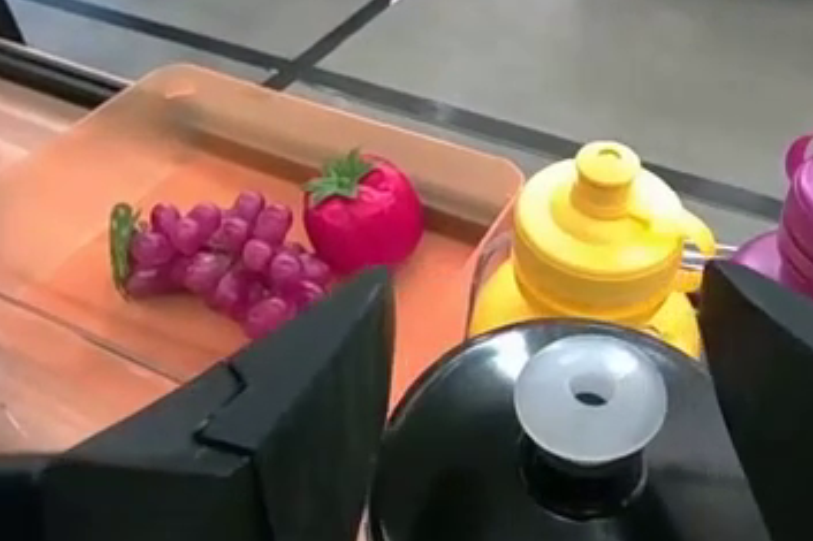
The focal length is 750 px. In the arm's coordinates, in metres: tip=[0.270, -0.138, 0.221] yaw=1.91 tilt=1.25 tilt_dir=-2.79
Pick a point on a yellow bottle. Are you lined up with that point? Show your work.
Yellow bottle: pixel (595, 238)
Where the gripper would land if lowered vertically: (565, 337)
Offset right in the picture ~ 0.013 m
Offset up in the picture ~ 0.067 m
Picture right, in the arm's axes = (cos(yaw), sin(yaw)) = (cos(1.91), sin(1.91)) = (-0.333, 0.943)
Picture up, in the arm's axes = (-sin(yaw), cos(yaw)) = (-0.943, -0.333)
Move = offset right * picture right + offset up * picture up = 0.013 * (-0.333, 0.943) + 0.067 * (-0.943, -0.333) = (-0.068, -0.010) m
Target = tip + move = (0.270, -0.138) + (-0.068, -0.010) = (0.202, -0.148) m
Length of the move = sqrt((-0.068)**2 + (-0.010)**2) = 0.069 m
Lined up (within 0.02 m)? 0.069 >= 0.02, so no
